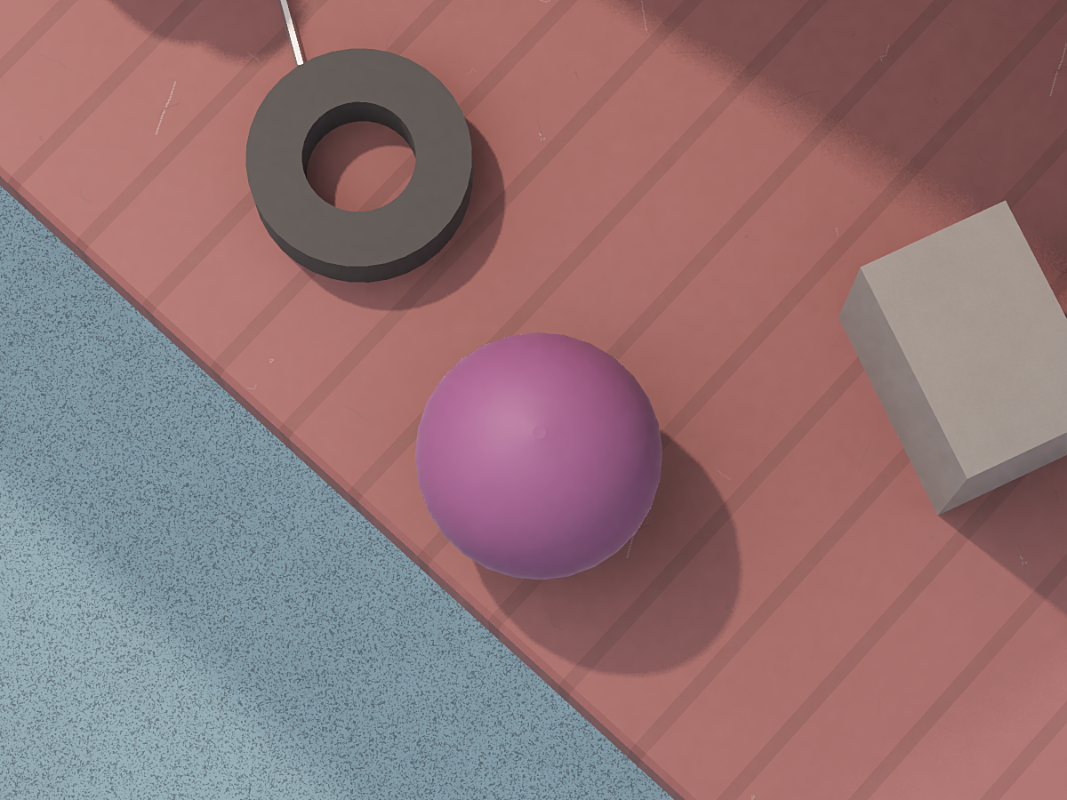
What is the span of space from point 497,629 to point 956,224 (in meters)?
0.170

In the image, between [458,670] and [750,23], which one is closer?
[750,23]

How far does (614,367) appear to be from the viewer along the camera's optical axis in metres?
0.817

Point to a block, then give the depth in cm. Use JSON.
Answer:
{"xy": [965, 355], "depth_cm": 80.8}

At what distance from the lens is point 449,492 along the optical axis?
0.807m

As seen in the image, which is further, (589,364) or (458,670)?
(458,670)

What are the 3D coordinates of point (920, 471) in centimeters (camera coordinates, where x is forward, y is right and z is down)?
(85.5, 10.8, 2.0)

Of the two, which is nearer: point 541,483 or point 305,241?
point 541,483

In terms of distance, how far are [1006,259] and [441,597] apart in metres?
0.947

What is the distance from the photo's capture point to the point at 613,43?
88.7 cm

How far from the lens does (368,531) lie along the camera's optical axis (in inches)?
68.48

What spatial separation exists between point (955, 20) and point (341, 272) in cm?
19.3

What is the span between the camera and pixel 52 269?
1.769 m

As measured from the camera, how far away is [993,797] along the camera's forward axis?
2.768 feet

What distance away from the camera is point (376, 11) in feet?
2.915

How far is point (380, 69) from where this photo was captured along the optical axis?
865mm

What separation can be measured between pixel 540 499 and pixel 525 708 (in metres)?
0.934

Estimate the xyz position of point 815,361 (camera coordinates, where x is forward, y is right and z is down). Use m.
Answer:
(0.868, 0.080, -0.011)
